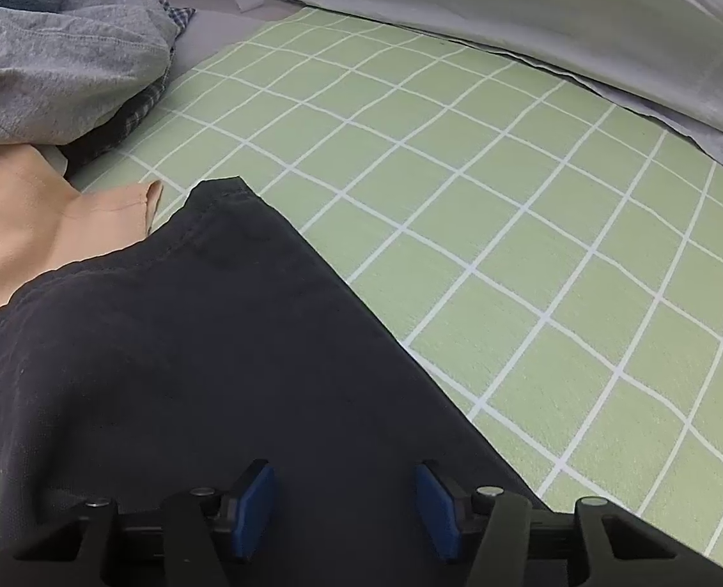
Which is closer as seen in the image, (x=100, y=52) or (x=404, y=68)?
(x=100, y=52)

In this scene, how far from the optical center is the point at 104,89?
24.1 centimetres

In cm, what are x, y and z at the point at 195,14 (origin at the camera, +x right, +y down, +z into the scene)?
(-16.8, -30.2, 42.1)

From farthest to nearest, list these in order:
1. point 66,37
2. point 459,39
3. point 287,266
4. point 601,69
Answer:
point 459,39 > point 601,69 > point 66,37 > point 287,266

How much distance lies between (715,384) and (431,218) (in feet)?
0.489

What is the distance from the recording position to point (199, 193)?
0.219 m

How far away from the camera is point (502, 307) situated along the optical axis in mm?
190

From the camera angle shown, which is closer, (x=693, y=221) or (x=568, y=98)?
(x=693, y=221)

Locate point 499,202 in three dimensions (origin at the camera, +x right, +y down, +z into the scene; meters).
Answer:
(0.066, -0.045, 0.221)

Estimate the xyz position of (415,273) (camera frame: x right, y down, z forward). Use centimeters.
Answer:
(2.3, -0.9, 20.3)

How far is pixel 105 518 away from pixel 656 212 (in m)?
0.259

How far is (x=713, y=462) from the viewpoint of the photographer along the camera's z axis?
0.143m

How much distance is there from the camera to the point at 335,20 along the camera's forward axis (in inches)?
13.98

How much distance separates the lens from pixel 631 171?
8.95 inches

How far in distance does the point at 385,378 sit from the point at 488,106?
186 mm

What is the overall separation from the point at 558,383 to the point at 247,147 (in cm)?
20.7

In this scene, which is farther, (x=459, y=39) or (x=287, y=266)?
(x=459, y=39)

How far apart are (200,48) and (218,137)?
155 mm

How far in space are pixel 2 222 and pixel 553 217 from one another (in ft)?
0.962

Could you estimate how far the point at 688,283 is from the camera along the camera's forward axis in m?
0.187

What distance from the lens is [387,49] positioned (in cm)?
31.2

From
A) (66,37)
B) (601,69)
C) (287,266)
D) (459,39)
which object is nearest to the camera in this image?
(287,266)

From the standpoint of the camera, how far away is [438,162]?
240 mm
